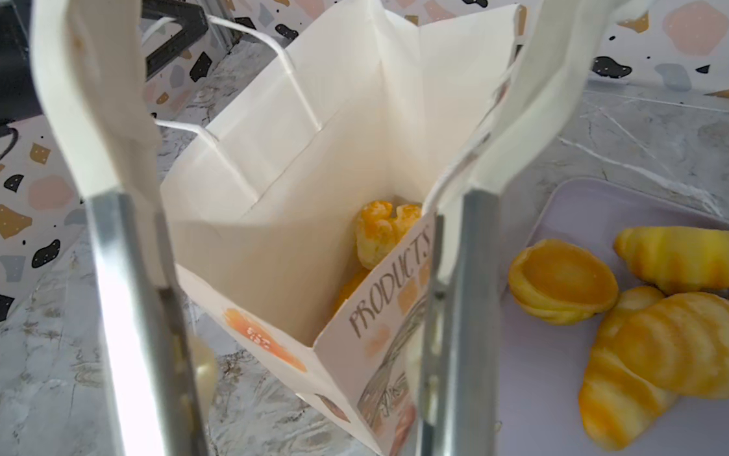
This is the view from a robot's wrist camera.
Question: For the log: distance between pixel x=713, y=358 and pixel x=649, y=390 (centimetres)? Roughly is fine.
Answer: Best guess: 5 centimetres.

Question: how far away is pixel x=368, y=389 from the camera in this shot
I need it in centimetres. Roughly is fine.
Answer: 23 centimetres from the camera.

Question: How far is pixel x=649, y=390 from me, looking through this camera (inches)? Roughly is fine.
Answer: I'd estimate 14 inches.

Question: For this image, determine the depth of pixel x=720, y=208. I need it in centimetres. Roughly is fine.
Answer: Looks like 45 centimetres.

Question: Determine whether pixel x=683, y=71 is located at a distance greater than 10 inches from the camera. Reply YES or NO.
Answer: YES

